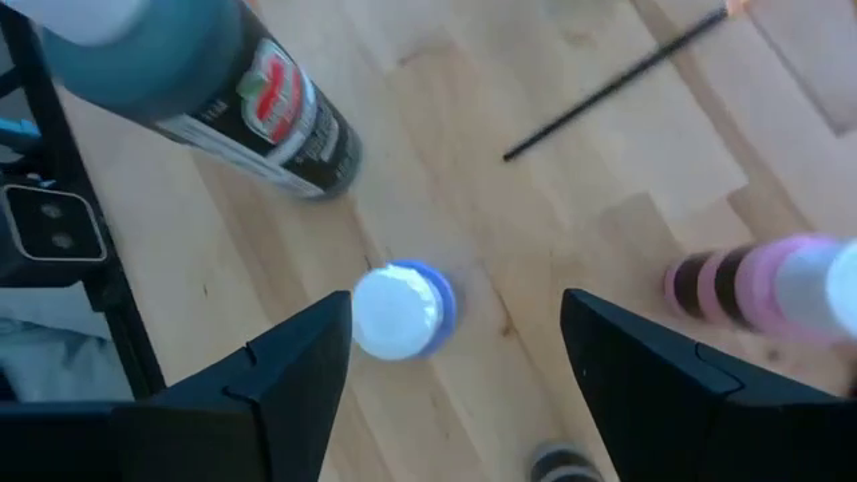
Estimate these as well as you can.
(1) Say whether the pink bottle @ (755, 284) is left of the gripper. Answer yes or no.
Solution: No.
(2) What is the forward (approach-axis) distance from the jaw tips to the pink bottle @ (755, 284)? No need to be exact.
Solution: Around 1 inch.
